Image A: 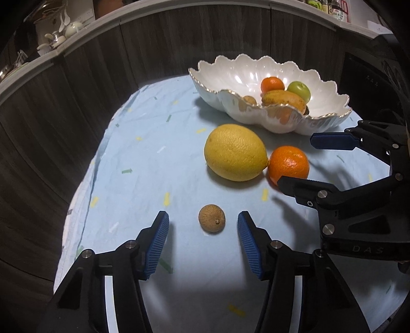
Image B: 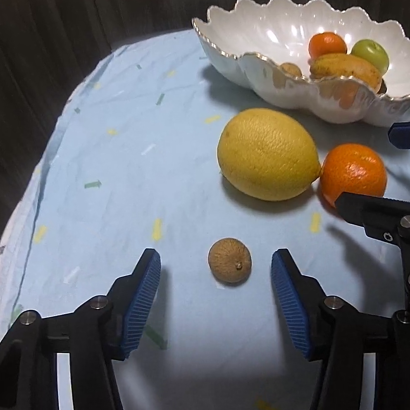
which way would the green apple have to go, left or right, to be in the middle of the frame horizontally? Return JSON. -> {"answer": "left"}
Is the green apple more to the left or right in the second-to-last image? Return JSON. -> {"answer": "right"}
